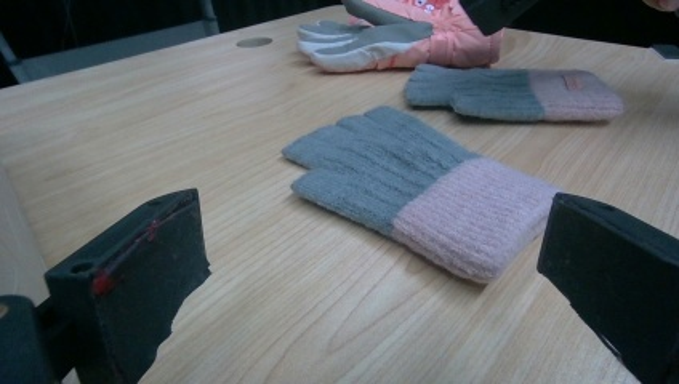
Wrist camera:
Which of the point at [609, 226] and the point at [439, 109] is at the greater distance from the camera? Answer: The point at [439, 109].
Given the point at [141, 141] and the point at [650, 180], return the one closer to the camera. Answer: The point at [650, 180].
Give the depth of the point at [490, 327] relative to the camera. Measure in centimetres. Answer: 13.5 cm.
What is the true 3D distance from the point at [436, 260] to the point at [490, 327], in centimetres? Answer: 3.4 cm.
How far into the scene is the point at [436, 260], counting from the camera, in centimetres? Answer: 15.5 cm.
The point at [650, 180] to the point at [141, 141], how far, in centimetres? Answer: 34.5 cm.
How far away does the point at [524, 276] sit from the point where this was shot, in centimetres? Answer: 15.3 cm.
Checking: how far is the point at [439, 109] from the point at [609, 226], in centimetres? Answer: 23.3 cm.
